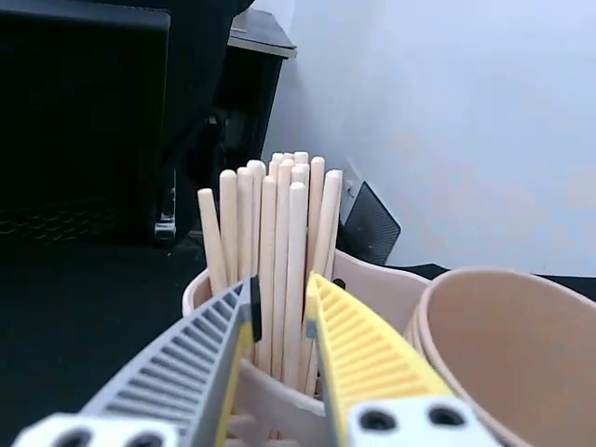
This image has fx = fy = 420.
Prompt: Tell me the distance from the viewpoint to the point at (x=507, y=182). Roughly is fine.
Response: 81 cm.

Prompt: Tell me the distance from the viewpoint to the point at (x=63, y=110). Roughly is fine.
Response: 41 cm.

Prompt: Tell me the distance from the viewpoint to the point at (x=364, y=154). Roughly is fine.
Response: 126 cm.

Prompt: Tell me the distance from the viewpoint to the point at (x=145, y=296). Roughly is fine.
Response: 34 cm.

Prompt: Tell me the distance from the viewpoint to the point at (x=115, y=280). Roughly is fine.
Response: 35 cm.

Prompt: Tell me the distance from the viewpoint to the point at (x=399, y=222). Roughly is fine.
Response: 112 cm.

